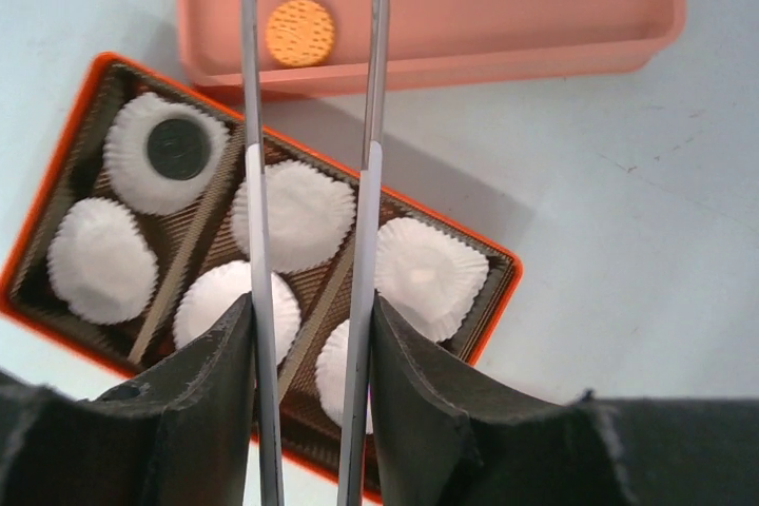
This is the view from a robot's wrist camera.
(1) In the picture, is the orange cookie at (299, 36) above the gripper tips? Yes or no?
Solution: yes
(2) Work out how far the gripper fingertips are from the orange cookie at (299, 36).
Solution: 9.4in
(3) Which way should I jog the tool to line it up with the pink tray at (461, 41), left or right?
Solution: right
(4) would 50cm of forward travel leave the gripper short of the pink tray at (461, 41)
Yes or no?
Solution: no
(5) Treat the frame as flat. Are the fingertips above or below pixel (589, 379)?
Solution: above
